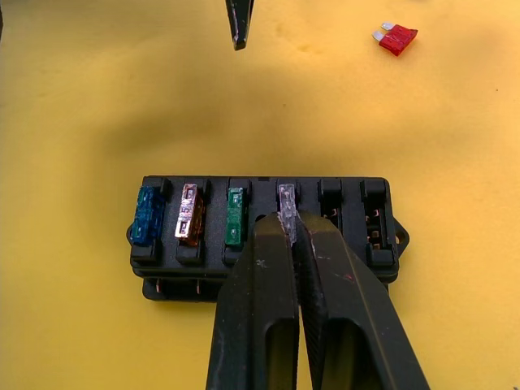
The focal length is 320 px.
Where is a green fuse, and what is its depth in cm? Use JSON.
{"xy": [236, 223], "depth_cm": 11.6}
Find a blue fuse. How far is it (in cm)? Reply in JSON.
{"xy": [147, 227], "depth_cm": 11.6}
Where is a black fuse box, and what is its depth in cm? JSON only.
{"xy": [177, 271], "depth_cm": 11.6}
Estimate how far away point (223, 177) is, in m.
0.129
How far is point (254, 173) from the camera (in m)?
0.151
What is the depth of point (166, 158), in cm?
15.4
